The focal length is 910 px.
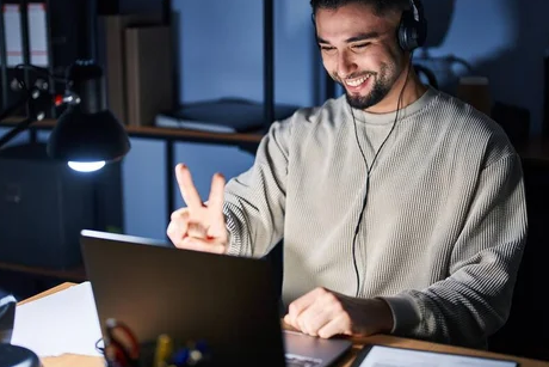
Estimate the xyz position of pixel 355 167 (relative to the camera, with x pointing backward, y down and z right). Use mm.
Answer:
(-1852, -32, 164)

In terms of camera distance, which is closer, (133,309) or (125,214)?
(133,309)

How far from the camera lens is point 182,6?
9.34 feet

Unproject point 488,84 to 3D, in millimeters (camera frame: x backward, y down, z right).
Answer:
(-2447, -268, 579)

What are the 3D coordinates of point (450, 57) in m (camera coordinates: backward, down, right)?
(-2.51, -0.35, 0.49)

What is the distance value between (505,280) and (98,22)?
61.6 inches

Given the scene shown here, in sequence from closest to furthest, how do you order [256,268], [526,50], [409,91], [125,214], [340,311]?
[256,268] → [340,311] → [409,91] → [526,50] → [125,214]

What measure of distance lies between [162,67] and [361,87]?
1.07m

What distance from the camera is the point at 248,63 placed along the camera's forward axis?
278 cm

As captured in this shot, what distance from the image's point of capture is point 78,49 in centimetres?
279

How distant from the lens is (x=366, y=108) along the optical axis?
187 centimetres

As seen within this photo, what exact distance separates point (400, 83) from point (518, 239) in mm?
411

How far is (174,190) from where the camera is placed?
298cm

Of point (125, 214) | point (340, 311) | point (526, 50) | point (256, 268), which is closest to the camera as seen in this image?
point (256, 268)

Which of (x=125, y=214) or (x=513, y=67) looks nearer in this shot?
(x=513, y=67)

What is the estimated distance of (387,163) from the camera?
182 centimetres

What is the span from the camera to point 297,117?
1988mm

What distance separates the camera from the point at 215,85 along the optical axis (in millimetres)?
2846

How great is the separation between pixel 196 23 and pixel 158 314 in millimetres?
1763

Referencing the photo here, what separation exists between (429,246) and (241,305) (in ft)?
2.37

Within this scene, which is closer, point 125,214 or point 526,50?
point 526,50

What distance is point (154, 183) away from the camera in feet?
9.87

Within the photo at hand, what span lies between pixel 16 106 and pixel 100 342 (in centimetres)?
41
